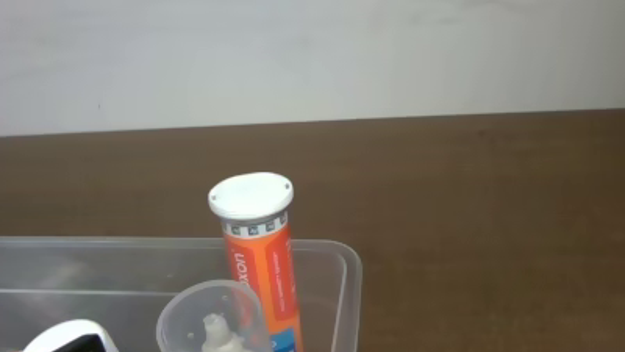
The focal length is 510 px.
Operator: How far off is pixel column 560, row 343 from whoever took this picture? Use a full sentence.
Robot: The range from the camera to pixel column 560, row 343 is 29.8 cm.
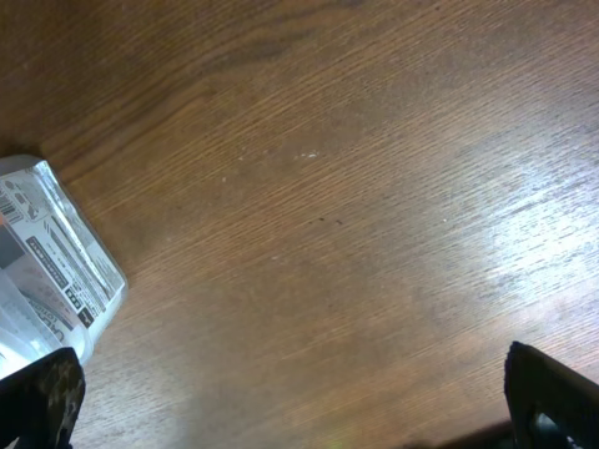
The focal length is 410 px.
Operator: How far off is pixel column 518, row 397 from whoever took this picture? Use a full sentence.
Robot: The range from the camera to pixel column 518, row 397 is 8.5 cm.
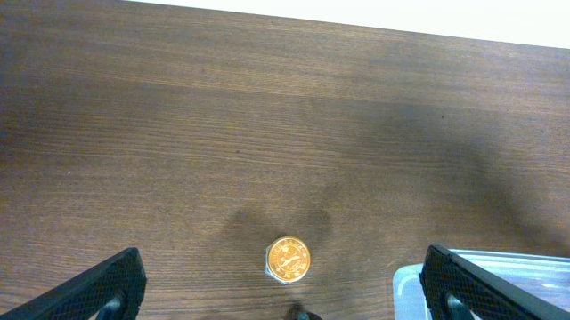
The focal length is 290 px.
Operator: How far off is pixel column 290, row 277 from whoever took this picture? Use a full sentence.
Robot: The range from the camera to pixel column 290, row 277 is 25.9 cm.
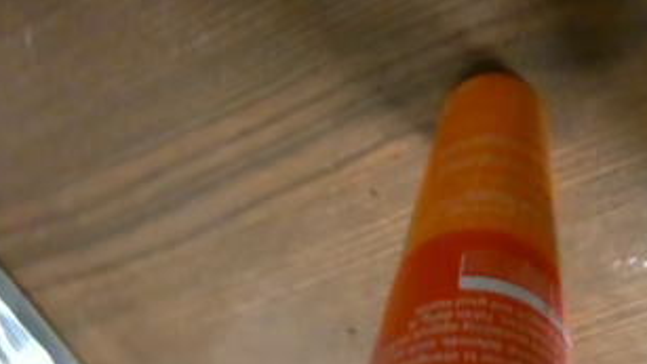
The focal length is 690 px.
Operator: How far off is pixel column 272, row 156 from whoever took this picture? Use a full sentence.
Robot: The range from the camera to pixel column 272, row 156 is 19.0 cm.
